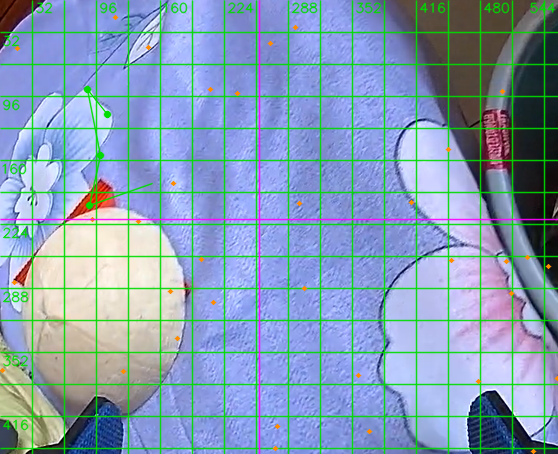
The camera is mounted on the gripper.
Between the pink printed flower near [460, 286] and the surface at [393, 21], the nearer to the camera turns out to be the pink printed flower near [460, 286].
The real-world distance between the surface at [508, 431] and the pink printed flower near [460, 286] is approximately 6 cm.
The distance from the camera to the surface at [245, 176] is 19 cm.
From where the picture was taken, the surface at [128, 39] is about 28 cm away.
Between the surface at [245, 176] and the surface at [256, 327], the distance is 6 cm.
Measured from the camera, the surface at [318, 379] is 15 cm away.
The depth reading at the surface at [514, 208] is 18 cm.
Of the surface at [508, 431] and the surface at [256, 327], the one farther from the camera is the surface at [256, 327].
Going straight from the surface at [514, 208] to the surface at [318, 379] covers 11 cm.
